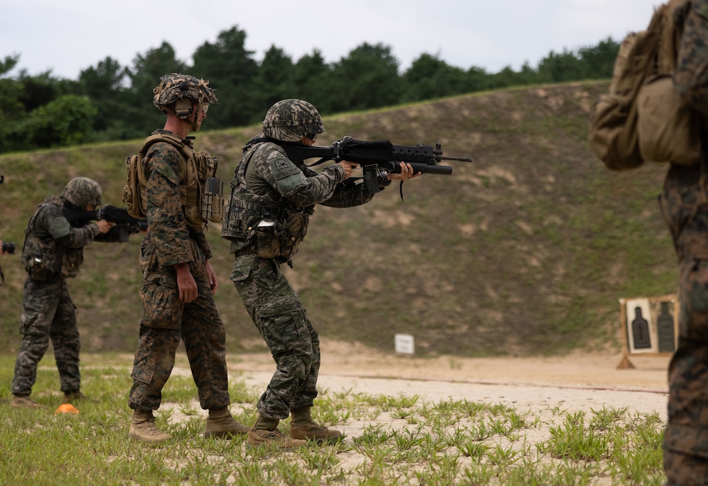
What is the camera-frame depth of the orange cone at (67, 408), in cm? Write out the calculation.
Edge pixels: (55, 411), (78, 411)
Real size across the view ≈ 23.5 cm
Size in pixels = 78 − 55 = 23 px
Focal length ≈ 690 px
Depth = focal length × real size ÷ size in pixels = 690 × 23.5 ÷ 23 = 705.0 cm
